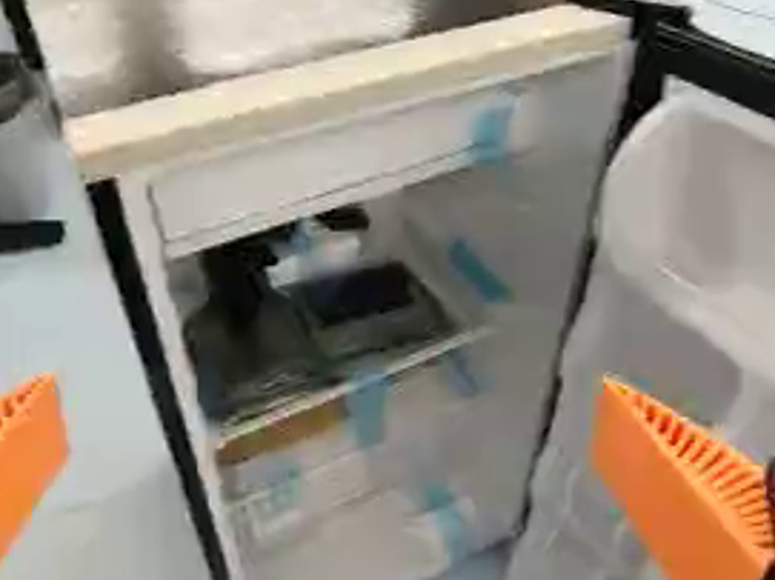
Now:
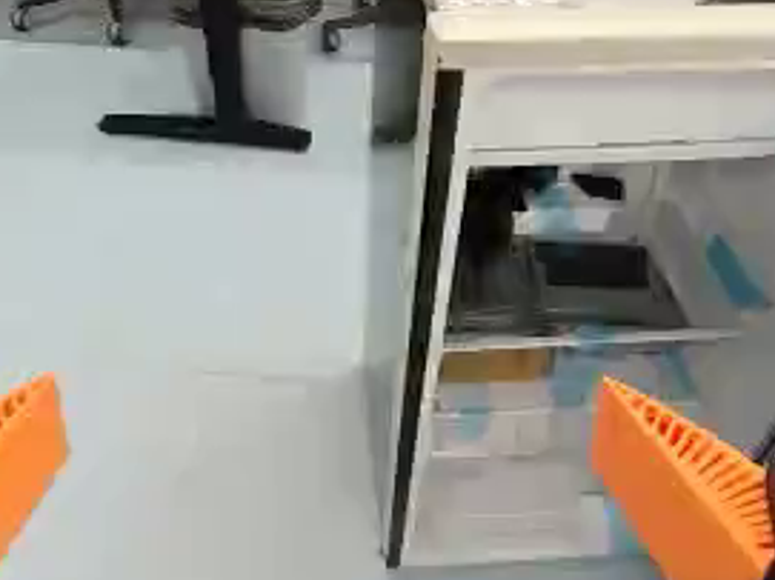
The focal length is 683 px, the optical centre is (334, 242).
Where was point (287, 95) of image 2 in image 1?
[25, 188]
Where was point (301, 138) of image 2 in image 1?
[52, 231]
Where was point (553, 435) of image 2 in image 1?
[372, 473]
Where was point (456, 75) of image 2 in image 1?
[108, 185]
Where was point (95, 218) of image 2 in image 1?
out of view
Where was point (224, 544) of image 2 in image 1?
out of view
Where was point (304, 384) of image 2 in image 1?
[111, 500]
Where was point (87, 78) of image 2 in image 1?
out of view
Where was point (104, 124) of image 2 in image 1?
out of view
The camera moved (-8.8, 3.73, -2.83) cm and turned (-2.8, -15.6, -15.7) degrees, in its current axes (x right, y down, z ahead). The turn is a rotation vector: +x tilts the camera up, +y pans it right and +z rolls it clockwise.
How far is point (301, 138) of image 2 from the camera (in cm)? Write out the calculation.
Match in image 1: (52, 231)
Lens distortion: small
Corrected for the turn = (52, 231) rotated by (2.8, 15.6, 15.7) degrees = (266, 153)
Shift in x = 266 − 301 = -35 px
Pixels from centre = 266 − 334 = -68 px
Depth = (focal length × move right − pixels from centre × move ahead) / shift = (683 × (-8.8) − (-68) × (-2.83)) / (-35) = (-6010.4 − 192.44) / (-35) = -6202.84 / (-35) = 177.2 cm
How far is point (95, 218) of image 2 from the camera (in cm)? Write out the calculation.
Match in image 1: out of view, so can't triangulate
Estimated depth ≈ 158.1 cm
